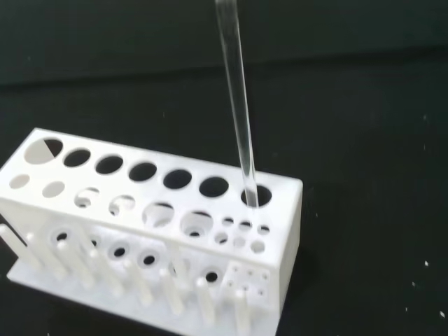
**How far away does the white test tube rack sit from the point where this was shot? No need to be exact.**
~282 mm

